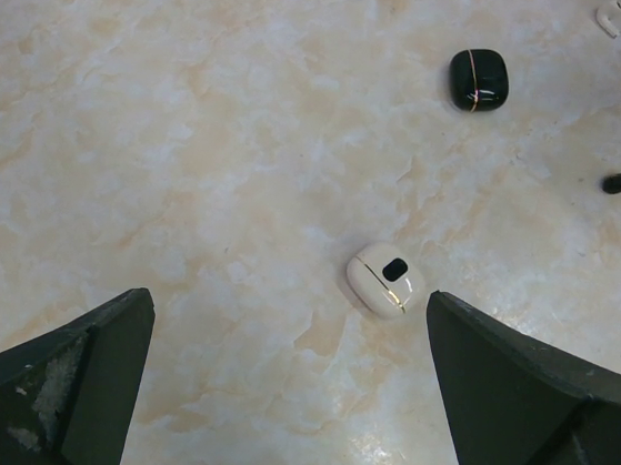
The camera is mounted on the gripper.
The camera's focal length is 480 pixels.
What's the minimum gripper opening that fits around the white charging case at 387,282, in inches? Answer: 2.0 inches
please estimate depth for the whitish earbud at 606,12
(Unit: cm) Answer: 41.1 centimeters
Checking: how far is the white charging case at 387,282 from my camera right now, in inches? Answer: 13.2 inches
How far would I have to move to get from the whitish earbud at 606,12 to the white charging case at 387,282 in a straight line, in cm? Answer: 31.6 centimeters
